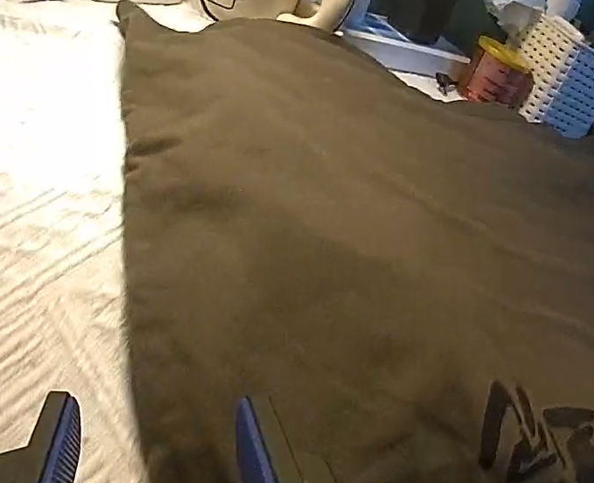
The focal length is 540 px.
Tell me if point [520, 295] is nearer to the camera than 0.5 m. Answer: Yep.
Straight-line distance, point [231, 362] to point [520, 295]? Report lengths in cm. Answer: 18.8 cm.
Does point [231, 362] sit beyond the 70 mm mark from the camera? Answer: Yep.
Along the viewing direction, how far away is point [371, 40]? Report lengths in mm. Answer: 440 mm.
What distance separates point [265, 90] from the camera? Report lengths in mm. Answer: 283 mm.
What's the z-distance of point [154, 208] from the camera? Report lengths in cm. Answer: 20.0 cm.
